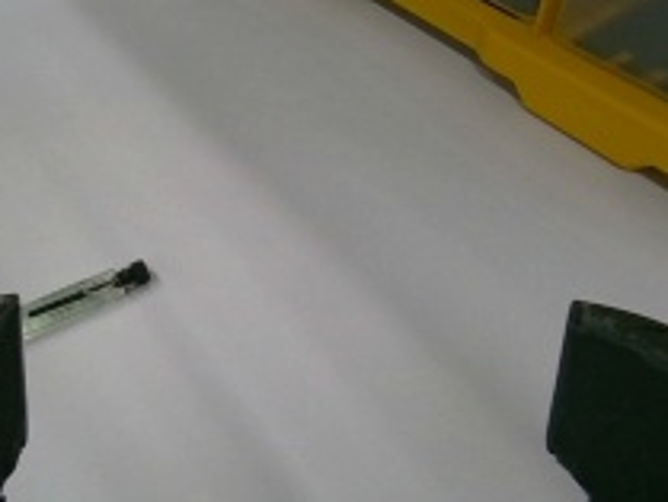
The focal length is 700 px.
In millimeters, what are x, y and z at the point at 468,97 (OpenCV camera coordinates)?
(56, -66, 315)

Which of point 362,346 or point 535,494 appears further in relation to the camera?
point 362,346

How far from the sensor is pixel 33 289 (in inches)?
9.38

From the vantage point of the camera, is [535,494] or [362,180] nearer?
[535,494]

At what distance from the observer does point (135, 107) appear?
309mm

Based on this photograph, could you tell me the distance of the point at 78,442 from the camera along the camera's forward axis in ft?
0.655

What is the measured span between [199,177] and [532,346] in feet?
0.457

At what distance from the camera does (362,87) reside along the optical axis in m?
0.320

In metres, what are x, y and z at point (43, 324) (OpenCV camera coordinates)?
(-0.100, 0.025, 0.227)

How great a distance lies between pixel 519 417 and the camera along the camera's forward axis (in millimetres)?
213

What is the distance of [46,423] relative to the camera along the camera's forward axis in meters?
0.204

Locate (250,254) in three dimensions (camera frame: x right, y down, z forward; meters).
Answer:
(-0.031, 0.001, 0.253)

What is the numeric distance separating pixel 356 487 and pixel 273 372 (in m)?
0.045

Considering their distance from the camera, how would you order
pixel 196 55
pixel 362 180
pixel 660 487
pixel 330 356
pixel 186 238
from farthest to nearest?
pixel 196 55
pixel 362 180
pixel 186 238
pixel 330 356
pixel 660 487

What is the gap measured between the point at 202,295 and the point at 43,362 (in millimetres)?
59

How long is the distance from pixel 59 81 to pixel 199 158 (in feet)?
0.311

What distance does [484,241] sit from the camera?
260mm

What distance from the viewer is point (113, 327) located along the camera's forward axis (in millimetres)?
228

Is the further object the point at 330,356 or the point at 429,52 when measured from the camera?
the point at 429,52

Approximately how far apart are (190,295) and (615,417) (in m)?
0.172

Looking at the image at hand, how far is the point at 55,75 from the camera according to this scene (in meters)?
0.325

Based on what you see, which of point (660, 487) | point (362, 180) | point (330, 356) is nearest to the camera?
point (660, 487)

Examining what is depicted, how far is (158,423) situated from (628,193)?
191 mm
